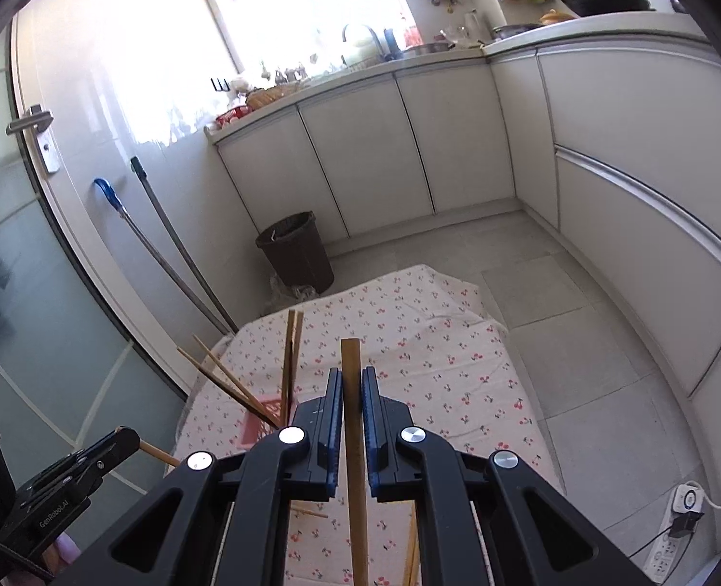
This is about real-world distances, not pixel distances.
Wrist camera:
Input: Any idea how far the spot at (210, 147) is from the spot at (312, 429)?
Output: About 133.8 centimetres apart.
Input: Quick one: depth of the spot at (213, 67)?
Output: Close to 110.9 centimetres.
Input: How far is the spot at (469, 438) from where the picture was taken?
Output: The depth is 32.8 centimetres.
Input: For my depth test, please say which of the spot at (212, 273) and the spot at (312, 429) is the farther object.
Output: Probably the spot at (212, 273).
